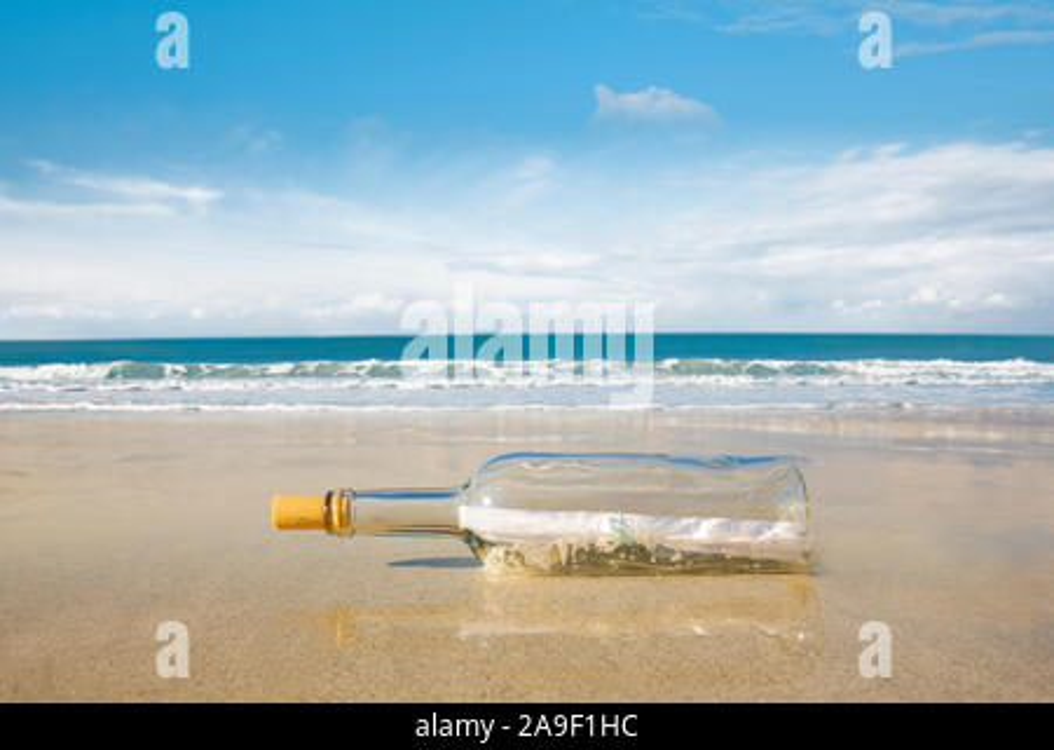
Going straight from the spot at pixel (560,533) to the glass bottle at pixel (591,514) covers 2.2 cm.
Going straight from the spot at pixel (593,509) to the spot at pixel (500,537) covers 5.8 cm.
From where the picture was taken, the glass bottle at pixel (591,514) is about 61.5 cm away.
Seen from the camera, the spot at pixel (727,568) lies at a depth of 63.5 cm.
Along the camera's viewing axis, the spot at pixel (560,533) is 62.1 cm out.
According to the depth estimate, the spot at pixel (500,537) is 61.8 cm from the camera.
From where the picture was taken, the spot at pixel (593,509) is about 61.4 cm away.
